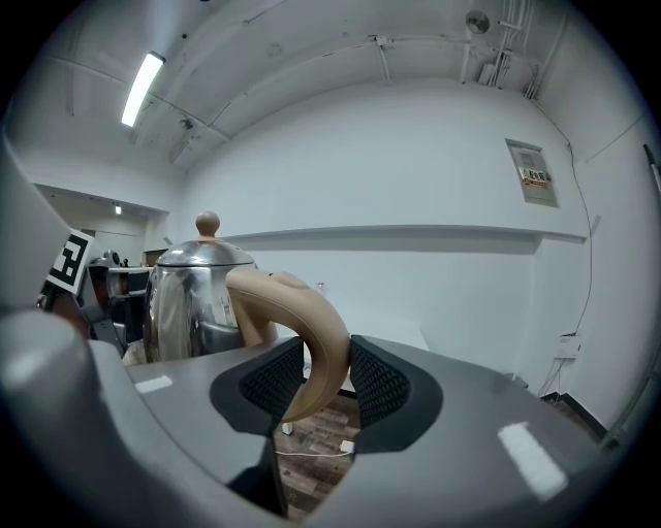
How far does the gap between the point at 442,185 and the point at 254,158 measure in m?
1.79

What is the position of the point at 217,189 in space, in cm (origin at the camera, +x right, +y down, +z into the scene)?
(-148.2, -96.7, 166.9)

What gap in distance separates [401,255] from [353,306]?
513mm

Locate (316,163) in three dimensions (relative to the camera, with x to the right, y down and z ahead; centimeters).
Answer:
(-11.4, -80.5, 113.4)

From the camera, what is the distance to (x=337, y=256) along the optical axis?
1.20 meters

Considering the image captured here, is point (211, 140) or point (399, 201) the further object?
point (211, 140)

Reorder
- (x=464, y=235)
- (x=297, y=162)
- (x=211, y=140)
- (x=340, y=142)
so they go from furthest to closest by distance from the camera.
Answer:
(x=211, y=140) > (x=297, y=162) > (x=340, y=142) > (x=464, y=235)

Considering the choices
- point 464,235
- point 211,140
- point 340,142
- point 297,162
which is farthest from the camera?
point 211,140

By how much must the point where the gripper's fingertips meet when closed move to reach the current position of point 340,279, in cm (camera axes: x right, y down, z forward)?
(8.1, 7.9, 108.2)

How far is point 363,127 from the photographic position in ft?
3.29

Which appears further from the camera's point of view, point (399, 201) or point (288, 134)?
point (288, 134)

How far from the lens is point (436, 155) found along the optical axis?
0.81 meters

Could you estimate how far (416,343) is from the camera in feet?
2.54

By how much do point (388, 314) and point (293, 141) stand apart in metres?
1.71

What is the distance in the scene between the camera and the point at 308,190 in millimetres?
1149

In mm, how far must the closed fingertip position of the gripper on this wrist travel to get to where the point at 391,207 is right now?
992

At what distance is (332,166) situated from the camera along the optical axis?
108.4 centimetres

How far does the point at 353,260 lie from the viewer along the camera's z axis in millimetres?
1151

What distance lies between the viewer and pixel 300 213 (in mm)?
1165

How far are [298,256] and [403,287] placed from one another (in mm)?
865

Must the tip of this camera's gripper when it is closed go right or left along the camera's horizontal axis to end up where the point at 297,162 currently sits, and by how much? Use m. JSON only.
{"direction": "left", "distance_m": 0.277}

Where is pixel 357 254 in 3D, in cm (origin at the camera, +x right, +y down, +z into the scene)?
(20.0, -6.4, 113.9)

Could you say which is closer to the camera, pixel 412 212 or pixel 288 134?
pixel 412 212

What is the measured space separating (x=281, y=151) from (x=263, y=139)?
1.367 feet

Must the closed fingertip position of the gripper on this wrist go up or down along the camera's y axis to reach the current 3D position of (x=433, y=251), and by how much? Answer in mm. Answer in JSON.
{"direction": "up", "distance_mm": 133}

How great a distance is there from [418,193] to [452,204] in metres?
0.23

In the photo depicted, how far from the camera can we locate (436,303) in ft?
3.05
